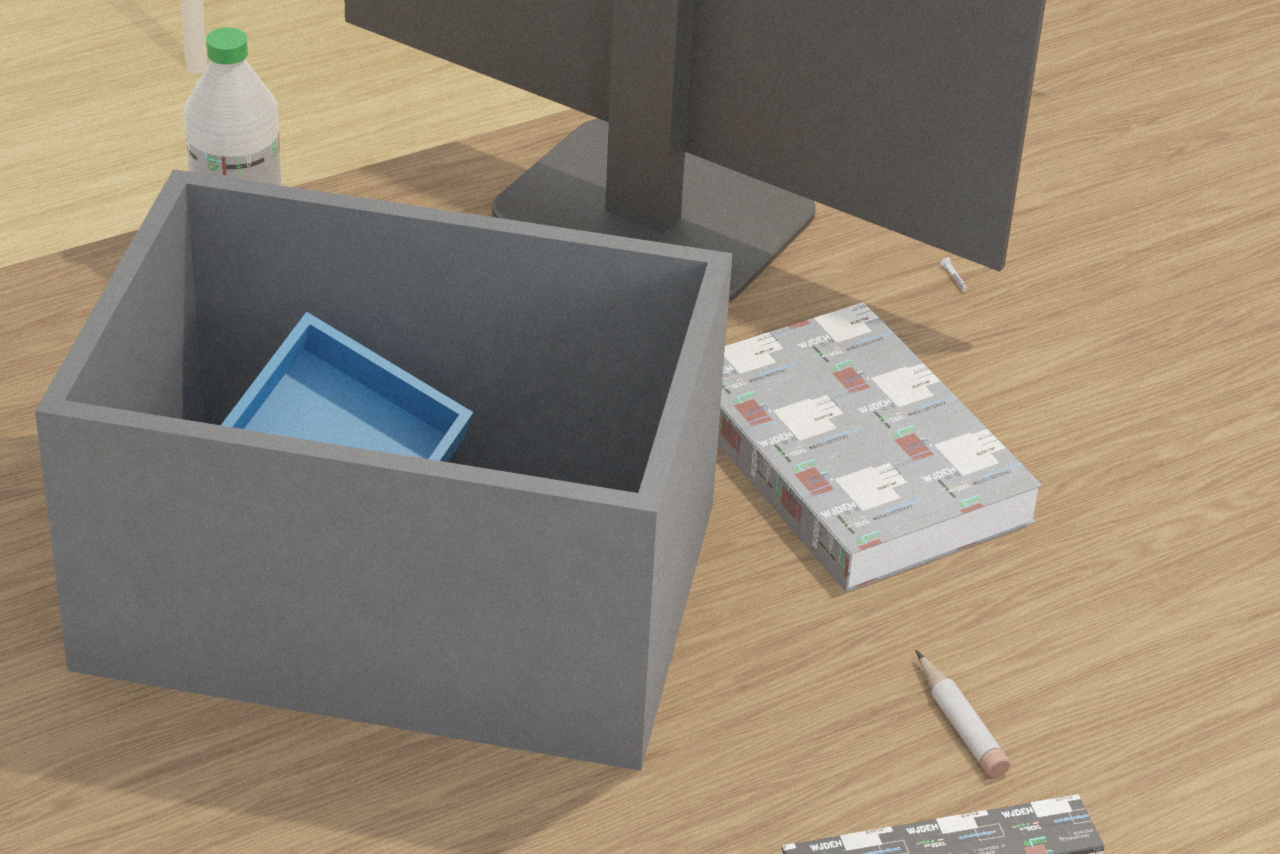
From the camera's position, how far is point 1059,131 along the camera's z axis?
2.36 metres

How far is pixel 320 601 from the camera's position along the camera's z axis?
1749mm

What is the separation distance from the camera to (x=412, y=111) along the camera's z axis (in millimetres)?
3736

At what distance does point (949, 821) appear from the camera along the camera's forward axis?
1715 mm

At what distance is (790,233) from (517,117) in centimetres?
156.2

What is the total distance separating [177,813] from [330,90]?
7.013 ft

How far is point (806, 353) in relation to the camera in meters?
2.06

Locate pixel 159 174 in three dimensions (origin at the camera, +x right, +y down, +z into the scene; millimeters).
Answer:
(-612, -322, 3603)

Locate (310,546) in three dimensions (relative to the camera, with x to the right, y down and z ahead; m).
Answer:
(-0.201, 0.073, 1.721)

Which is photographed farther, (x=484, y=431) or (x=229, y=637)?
(x=484, y=431)

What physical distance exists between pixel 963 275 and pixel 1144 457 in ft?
0.79

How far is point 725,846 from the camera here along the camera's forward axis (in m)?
1.74

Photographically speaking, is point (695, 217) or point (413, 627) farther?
point (695, 217)

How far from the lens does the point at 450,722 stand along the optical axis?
179.6cm

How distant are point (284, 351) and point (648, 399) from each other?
0.814 feet

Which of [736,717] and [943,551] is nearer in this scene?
[736,717]

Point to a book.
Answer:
[865, 448]

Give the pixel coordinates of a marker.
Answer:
[965,720]

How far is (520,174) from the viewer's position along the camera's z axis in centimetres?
228.3
